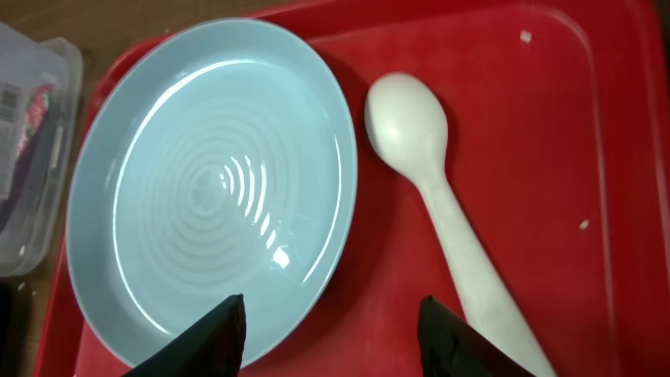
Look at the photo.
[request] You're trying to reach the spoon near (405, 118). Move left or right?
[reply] For the spoon near (405, 118), it's right.
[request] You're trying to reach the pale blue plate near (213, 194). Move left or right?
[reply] For the pale blue plate near (213, 194), it's left.
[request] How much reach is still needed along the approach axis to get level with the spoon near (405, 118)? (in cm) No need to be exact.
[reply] Around 8 centimeters forward.
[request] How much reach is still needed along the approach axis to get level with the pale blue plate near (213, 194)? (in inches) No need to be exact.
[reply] 4 inches along the approach axis.
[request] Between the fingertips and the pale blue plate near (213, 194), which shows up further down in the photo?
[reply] In the photo, the fingertips appear further down.
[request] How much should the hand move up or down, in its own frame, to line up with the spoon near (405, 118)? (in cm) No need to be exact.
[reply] It's 4 centimeters up in the gripper's frame.
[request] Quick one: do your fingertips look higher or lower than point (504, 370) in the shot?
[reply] In the shot, the fingertips appear higher than point (504, 370).
